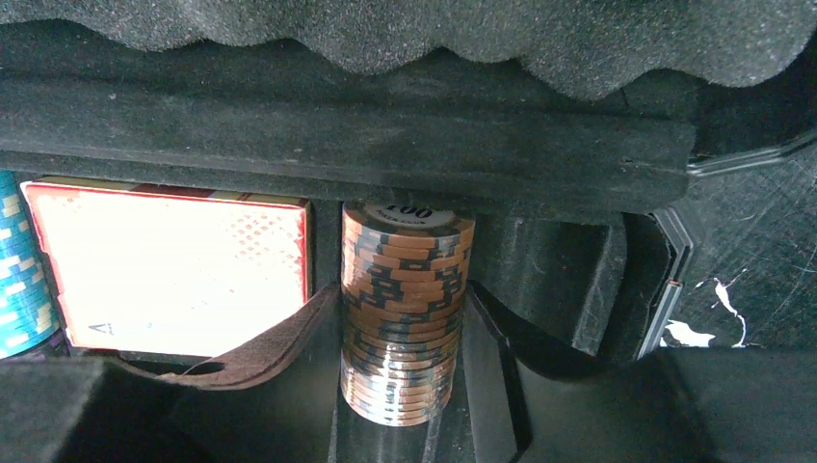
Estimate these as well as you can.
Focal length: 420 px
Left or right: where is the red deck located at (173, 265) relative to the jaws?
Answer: Left, no doubt.
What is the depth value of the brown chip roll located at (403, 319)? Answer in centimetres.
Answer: It's 12.3 centimetres away.
